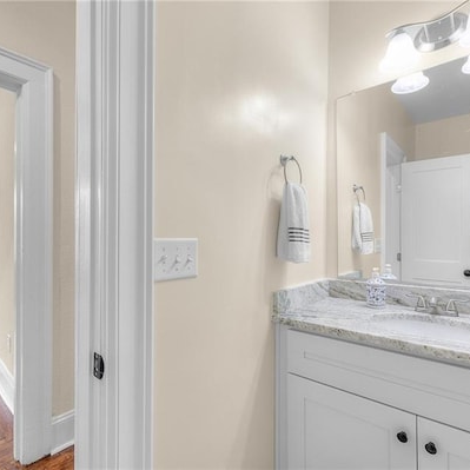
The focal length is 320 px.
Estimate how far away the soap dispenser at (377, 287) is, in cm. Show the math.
Edge pixels: (376, 267), (376, 307)
True size ≈ 18.1 cm
Size in pixels = 307 − 267 = 40 px
Distance = focal length × true size / size in pixels = 320 × 18.1 / 40 = 144.8 cm
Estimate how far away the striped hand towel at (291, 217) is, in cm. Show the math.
Edge pixels: (297, 182), (292, 262)
True size ≈ 30.2 cm
Size in pixels = √((297 − 292)² + (262 − 182)²) = 80 px
Distance = focal length × true size / size in pixels = 320 × 30.2 / 80 = 120.8 cm
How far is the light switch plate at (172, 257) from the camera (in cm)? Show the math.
Edge pixels: (153, 259), (198, 259)
True size ≈ 12.0 cm
Size in pixels = 198 − 153 = 45 px
Distance = focal length × true size / size in pixels = 320 × 12.0 / 45 = 85.3 cm
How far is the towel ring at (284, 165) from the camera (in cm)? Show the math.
Edge pixels: (292, 155), (300, 183)
True size ≈ 12.2 cm
Size in pixels = √((300 − 292)² + (183 − 155)²) = 29 px
Distance = focal length × true size / size in pixels = 320 × 12.2 / 29 = 134.6 cm
